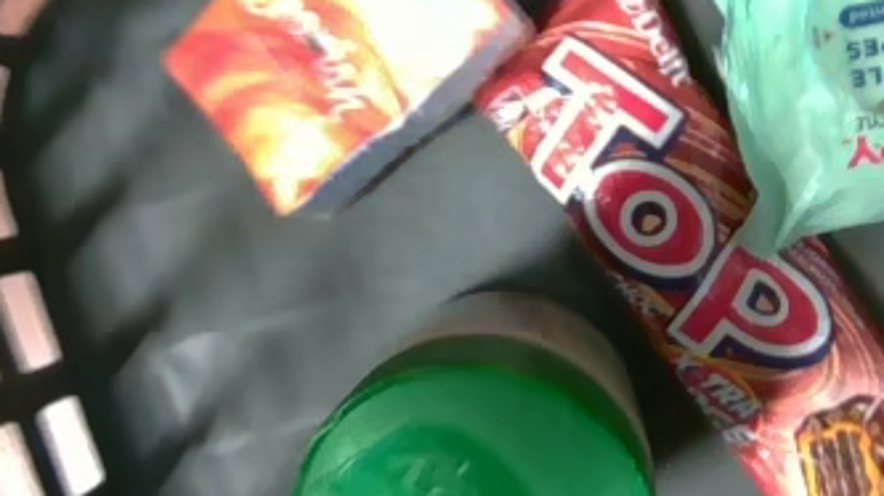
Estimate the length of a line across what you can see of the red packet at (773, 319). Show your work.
Real size ≈ 4.3 cm
Edge pixels: (684, 383), (838, 274)
Size in the image = √((838 - 684)² + (383 - 274)²) = 189 px
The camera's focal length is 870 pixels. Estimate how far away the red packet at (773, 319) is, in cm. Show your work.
Depth = focal length × real size / size in the image = 870 × 4.3 / 189 = 19.8 cm
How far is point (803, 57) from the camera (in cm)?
18.1
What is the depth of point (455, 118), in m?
0.218
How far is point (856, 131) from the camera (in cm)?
18.0
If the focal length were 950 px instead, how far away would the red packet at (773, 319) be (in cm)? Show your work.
Depth = focal length × real size / size in the image = 950 × 4.3 / 189 = 21.6 cm
